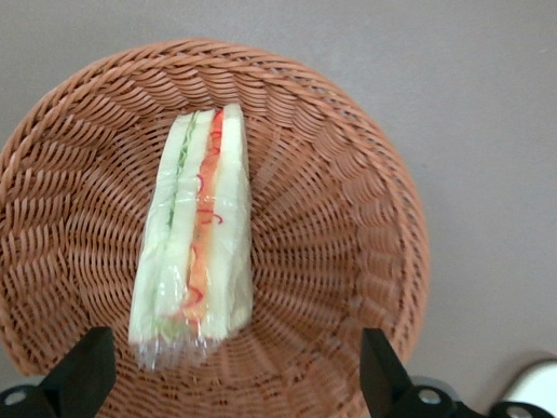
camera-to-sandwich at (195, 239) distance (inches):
8
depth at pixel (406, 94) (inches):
12
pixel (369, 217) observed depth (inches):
11
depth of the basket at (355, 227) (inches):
12
